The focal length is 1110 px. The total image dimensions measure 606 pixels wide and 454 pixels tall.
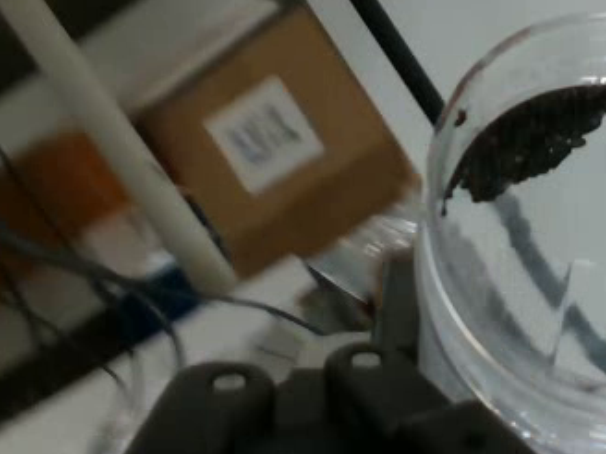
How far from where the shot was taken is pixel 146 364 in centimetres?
80.1

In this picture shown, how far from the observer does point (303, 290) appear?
1.013m

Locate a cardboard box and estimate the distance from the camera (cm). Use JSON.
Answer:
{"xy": [266, 137], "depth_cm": 119.4}

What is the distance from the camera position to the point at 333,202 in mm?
1186

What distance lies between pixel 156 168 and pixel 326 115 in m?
0.207

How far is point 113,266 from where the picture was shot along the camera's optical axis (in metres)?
1.197

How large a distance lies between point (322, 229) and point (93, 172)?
0.792 feet

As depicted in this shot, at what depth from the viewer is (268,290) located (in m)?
0.986

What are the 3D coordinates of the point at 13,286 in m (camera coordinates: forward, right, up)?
(1.173, -0.289, -0.059)

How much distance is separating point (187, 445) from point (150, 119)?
111.5cm

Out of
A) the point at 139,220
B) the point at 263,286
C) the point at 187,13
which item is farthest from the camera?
the point at 139,220

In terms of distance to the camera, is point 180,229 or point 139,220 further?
point 139,220

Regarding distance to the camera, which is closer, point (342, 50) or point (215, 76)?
point (342, 50)

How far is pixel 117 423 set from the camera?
29.37 inches

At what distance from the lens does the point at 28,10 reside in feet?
3.534

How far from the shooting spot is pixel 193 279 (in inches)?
40.48

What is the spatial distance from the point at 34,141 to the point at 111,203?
9.7cm

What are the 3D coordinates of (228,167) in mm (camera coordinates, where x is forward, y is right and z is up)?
(1213, -80, 65)
